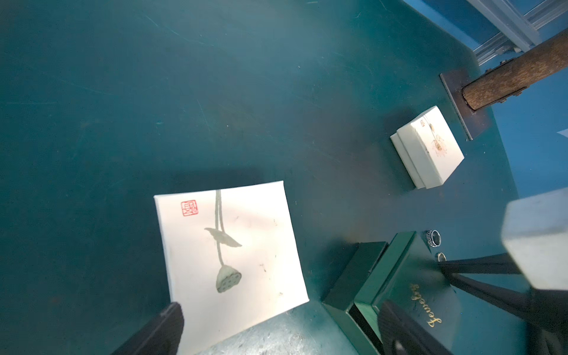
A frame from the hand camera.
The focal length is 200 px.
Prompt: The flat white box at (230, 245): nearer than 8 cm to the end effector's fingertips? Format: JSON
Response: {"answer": true}

